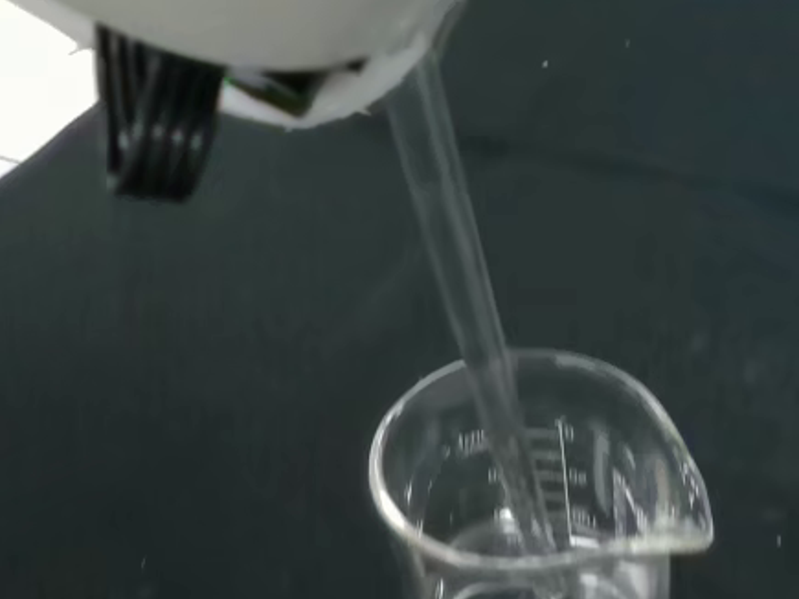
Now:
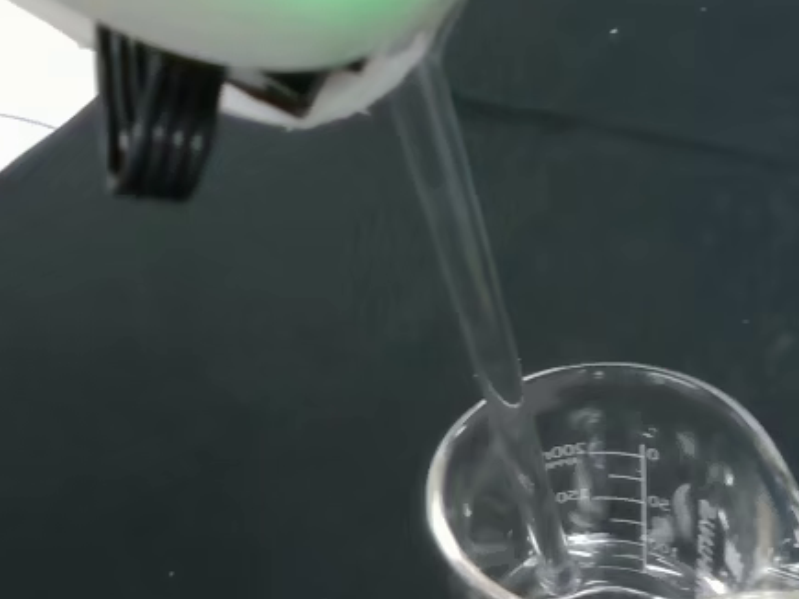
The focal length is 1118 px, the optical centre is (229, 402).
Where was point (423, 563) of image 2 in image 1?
[370, 547]
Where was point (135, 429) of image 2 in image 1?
[108, 433]
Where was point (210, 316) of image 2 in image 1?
[177, 329]
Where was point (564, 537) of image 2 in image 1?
[498, 512]
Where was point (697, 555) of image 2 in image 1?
[613, 523]
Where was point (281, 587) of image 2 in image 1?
[247, 572]
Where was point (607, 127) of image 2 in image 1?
[540, 151]
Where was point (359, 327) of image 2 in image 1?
[315, 337]
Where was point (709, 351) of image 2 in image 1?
[632, 351]
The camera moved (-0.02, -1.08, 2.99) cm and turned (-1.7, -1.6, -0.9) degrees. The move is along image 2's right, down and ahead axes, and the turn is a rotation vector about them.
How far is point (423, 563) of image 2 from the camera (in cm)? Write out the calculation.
In image 1: (370, 547)
Lens distortion: small
Corrected for the turn = (370, 547) rotated by (1.7, 1.6, 0.9) degrees = (399, 516)
Disparity in y = 516 - 563 = -47 px
Pixels from centre = 516 - 402 = 114 px
Depth = (focal length * move down - pixels from centre * move ahead) / disparity = (1118 * (-1.08) - 114 * 2.99) / (-47) = (-1207.44 - 340.86) / (-47) = -1548.3 / (-47) = 32.9 cm
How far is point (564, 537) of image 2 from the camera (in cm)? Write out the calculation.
In image 1: (498, 512)
Lens distortion: small
Corrected for the turn = (498, 512) rotated by (1.7, 1.6, 0.9) degrees = (529, 484)
Disparity in y = 484 - 537 = -53 px
Pixels from centre = 484 - 402 = 82 px
Depth = (focal length * move down - pixels from centre * move ahead) / disparity = (1118 * (-1.08) - 82 * 2.99) / (-53) = (-1207.44 - 245.18) / (-53) = -1452.62 / (-53) = 27.4 cm
